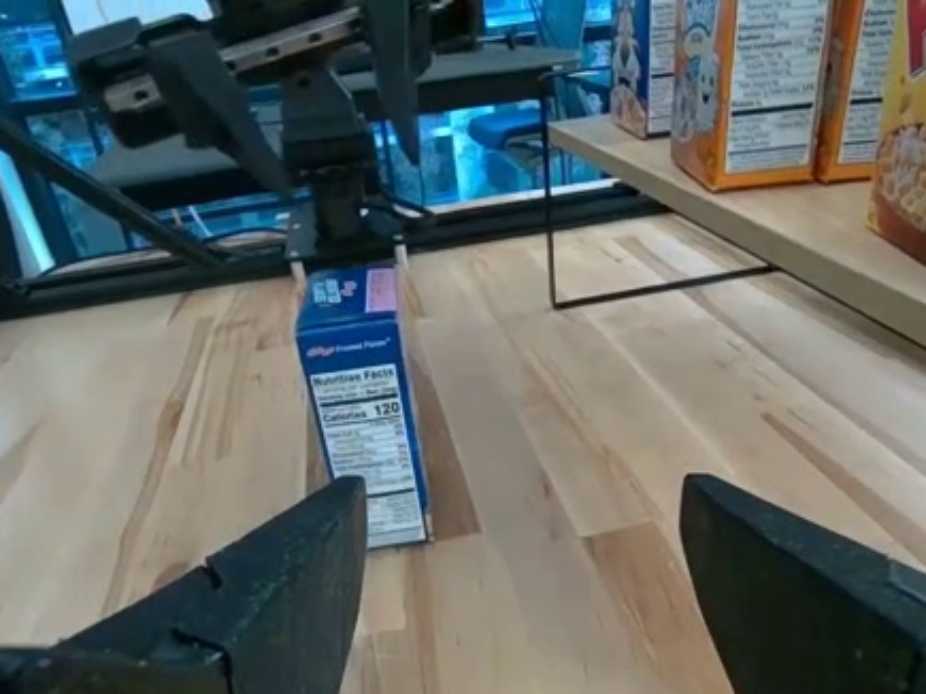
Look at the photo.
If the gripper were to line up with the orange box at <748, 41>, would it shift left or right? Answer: right
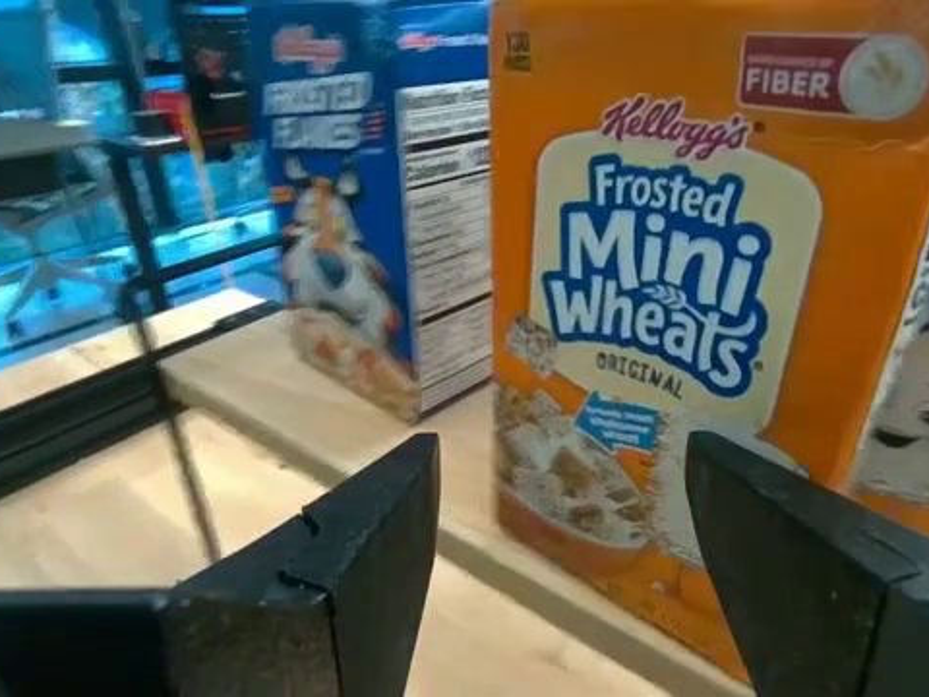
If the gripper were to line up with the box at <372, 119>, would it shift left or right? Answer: left
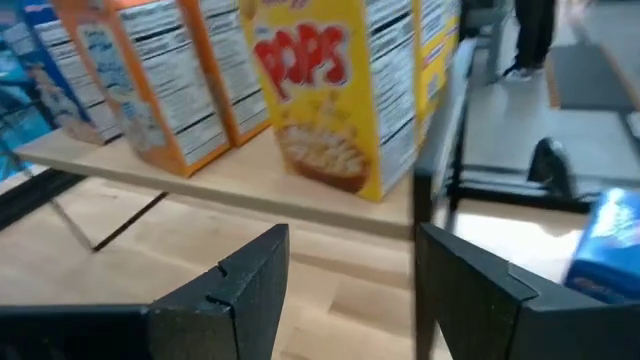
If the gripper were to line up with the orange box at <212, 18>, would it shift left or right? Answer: left
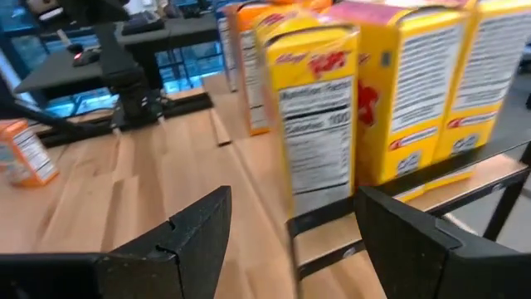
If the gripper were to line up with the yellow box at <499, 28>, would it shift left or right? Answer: right
